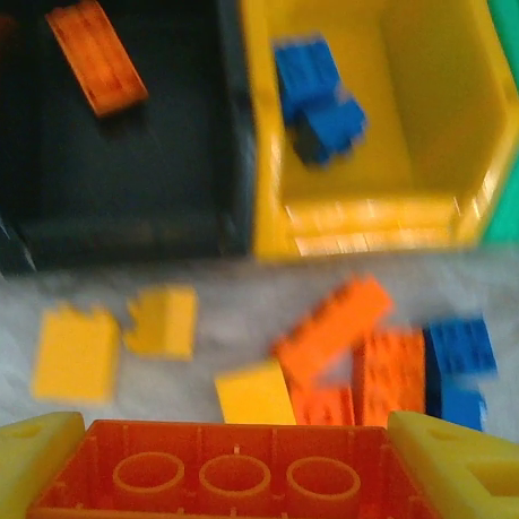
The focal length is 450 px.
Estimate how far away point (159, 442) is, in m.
0.086
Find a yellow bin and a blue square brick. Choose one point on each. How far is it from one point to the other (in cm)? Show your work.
Yellow bin: pixel (422, 62), depth ~ 25.3 cm
Blue square brick: pixel (309, 79), depth ~ 23.3 cm
Offset in the image plane ~ 7.1 cm
Depth offset = 25.3 - 23.3 = 2.0 cm
Straight-line distance = sqrt(offset in the image plane**2 + depth offset**2) = sqrt(7.1**2 + 2.0**2) = 7.4 cm
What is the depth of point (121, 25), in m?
0.279
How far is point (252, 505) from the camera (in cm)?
7.0
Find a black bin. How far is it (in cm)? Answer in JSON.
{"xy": [148, 181], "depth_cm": 25.6}
